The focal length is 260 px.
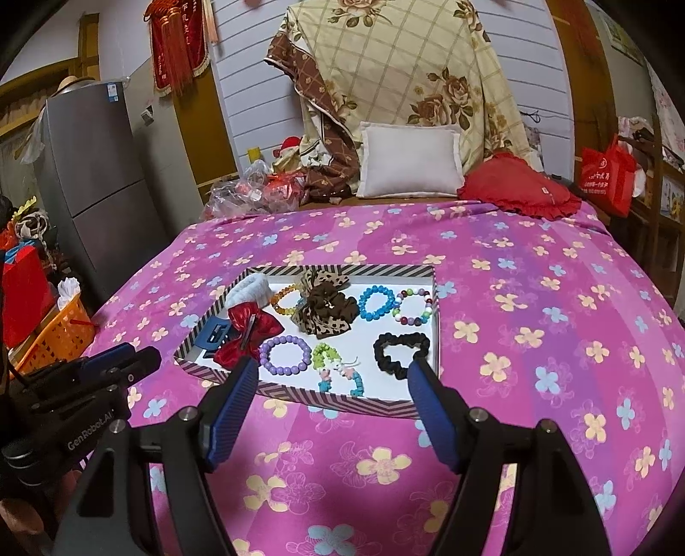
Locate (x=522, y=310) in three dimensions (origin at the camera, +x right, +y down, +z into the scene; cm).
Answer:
(27.1, 2.6, 29.8)

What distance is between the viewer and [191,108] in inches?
41.67

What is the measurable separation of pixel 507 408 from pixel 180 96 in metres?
1.816

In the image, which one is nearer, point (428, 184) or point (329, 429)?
point (329, 429)

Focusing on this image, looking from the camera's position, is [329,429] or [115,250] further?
[115,250]

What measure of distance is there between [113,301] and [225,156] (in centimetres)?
100.2

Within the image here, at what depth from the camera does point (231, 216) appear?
0.930 metres

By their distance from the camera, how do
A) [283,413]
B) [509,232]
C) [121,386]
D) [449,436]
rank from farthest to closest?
1. [509,232]
2. [283,413]
3. [121,386]
4. [449,436]

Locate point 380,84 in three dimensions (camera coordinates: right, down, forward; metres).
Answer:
(0.201, -0.831, 0.787)

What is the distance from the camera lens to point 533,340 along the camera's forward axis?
0.254 meters

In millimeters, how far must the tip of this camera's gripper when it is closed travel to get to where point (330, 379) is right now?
166

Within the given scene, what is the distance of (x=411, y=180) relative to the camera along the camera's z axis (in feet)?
2.767

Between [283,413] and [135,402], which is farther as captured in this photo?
[135,402]

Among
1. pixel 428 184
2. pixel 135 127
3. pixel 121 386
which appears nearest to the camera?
pixel 121 386

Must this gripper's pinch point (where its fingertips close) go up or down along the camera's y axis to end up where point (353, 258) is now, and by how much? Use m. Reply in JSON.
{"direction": "up", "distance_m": 0.100}

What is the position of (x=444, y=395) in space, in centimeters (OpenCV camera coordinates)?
(4.2, 3.8, 8.5)

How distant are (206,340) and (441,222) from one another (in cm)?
53.6

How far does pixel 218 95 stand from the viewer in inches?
39.39

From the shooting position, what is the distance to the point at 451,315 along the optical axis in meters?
0.326

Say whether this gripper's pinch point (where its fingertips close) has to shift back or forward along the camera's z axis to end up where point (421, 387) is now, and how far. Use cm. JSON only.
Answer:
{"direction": "back", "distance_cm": 2.9}

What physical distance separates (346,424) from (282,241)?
0.498 m

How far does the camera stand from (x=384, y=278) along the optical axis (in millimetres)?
401

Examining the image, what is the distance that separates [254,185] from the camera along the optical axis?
100.1cm

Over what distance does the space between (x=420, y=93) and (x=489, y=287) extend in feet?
2.950

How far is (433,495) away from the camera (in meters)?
0.157

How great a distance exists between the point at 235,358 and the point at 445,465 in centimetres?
26.8

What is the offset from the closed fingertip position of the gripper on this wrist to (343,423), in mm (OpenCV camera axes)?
(12, 93, 108)
